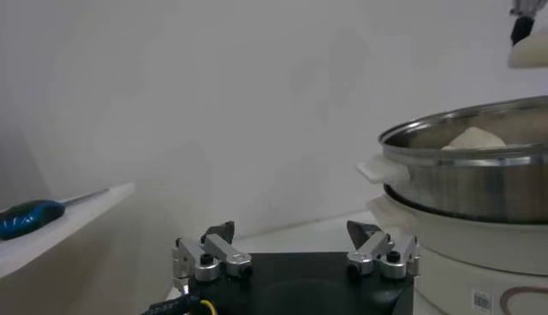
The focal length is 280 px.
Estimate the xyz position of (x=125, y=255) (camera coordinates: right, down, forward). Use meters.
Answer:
(-0.376, 0.236, 0.693)

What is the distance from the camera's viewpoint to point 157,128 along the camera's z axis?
637mm

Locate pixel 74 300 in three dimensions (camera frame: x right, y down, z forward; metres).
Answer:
(-0.518, 0.357, 0.711)

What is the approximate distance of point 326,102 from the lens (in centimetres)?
64.0

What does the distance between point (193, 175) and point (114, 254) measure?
0.945 feet

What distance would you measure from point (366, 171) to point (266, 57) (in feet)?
1.240

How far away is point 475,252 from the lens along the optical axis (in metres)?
0.281

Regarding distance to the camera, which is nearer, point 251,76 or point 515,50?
point 515,50

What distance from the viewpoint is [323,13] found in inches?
23.79

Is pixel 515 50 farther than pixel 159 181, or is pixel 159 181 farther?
pixel 159 181

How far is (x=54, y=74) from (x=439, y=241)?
0.784 m

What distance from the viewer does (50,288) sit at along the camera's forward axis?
70.3 cm

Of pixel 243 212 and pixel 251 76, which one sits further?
pixel 243 212

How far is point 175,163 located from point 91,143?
194mm

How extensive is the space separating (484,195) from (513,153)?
44 mm

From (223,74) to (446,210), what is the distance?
1.653 ft

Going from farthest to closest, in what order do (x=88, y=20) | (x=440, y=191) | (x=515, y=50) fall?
1. (x=88, y=20)
2. (x=515, y=50)
3. (x=440, y=191)

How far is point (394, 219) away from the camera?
341 millimetres

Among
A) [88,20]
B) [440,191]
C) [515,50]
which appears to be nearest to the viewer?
[440,191]

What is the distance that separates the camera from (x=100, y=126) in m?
0.632

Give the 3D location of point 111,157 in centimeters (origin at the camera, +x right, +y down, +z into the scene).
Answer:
(-38.1, -0.5, 64.6)

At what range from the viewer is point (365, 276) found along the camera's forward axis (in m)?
0.151

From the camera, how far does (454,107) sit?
0.646m
